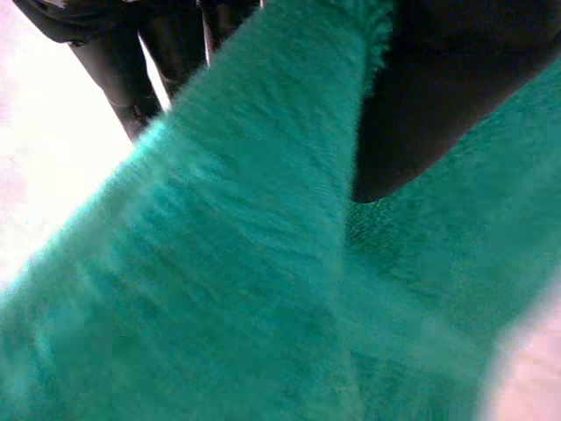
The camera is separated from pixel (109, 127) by 71.9 centimeters.
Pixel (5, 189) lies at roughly 74.4 centimeters from the camera.
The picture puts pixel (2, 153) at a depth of 76.9 centimeters.
